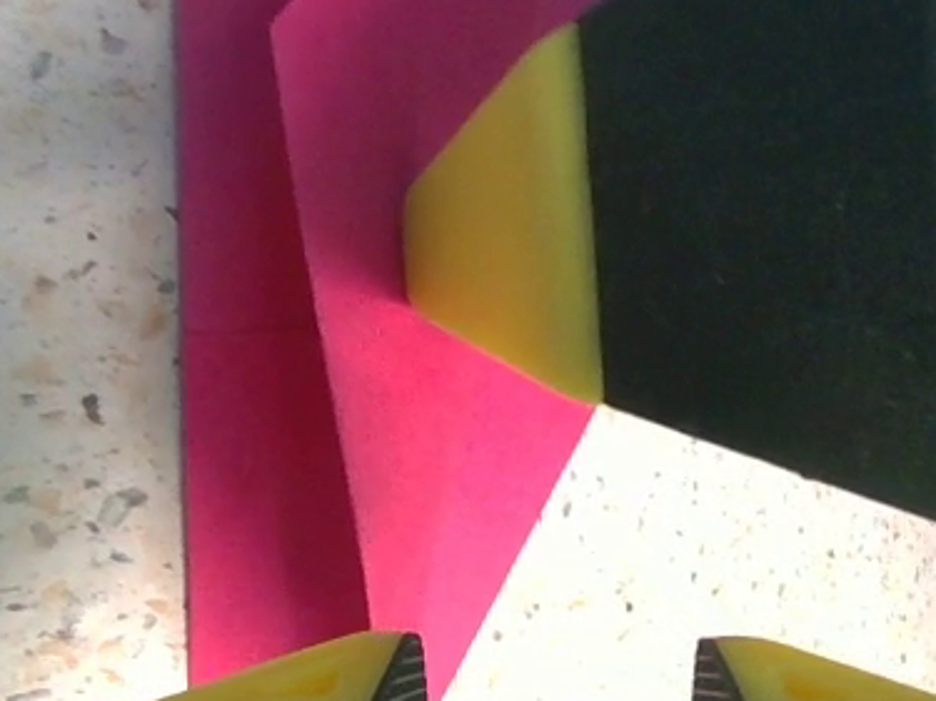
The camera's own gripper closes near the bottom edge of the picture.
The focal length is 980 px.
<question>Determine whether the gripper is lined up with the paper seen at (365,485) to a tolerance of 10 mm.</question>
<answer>no</answer>
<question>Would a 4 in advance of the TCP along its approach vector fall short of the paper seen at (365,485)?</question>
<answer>no</answer>
